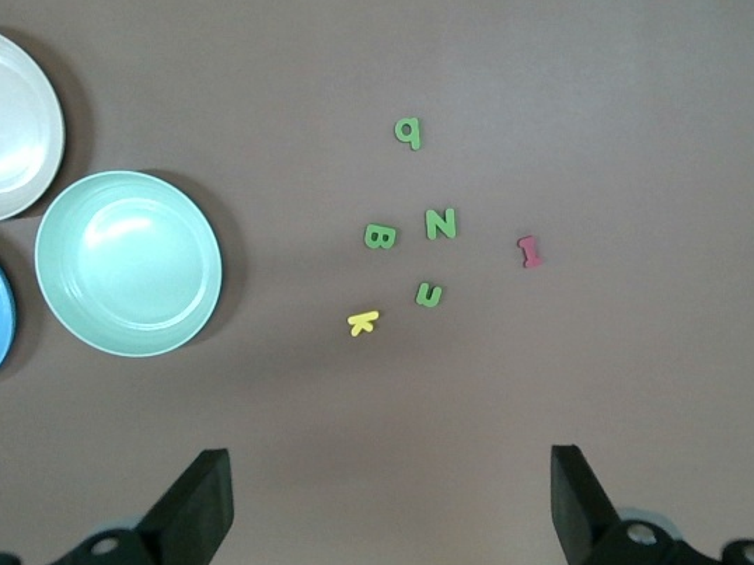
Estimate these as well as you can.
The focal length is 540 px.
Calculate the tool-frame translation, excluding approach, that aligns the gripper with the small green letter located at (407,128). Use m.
left: 0.006 m, up: 0.146 m
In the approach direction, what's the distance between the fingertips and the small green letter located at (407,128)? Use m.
about 0.415 m
